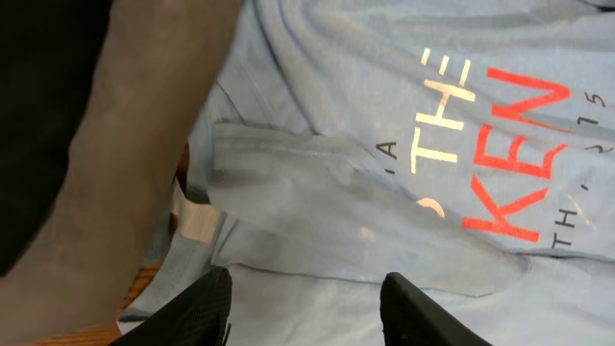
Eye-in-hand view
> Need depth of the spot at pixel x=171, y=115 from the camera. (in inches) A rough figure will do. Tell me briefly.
The spot at pixel x=171, y=115 sits 6 in from the camera.
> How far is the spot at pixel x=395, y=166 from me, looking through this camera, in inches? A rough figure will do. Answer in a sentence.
In camera coordinates, the spot at pixel x=395, y=166 has a depth of 8 in.
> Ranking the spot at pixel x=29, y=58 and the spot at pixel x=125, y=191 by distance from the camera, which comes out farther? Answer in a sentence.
Given the spot at pixel x=29, y=58 and the spot at pixel x=125, y=191, the farther one from the lens is the spot at pixel x=125, y=191.
